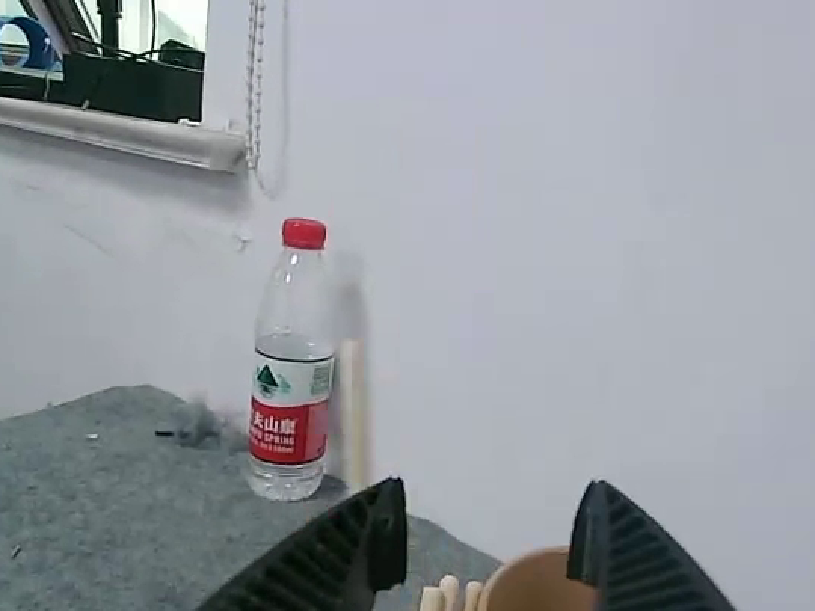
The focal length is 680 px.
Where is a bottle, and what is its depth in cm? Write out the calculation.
Position in the image: (290, 370)
Edge pixels: (284, 501), (305, 218)
Size in the image = sqrt((305 - 284)^2 + (501 - 218)^2) = 284 px
Actual size ≈ 23.3 cm
Distance = focal length * actual size / size in the image = 680 * 23.3 / 284 = 55.8 cm
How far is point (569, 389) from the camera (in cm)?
50.4
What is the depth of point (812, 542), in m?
0.433
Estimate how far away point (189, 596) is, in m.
0.451
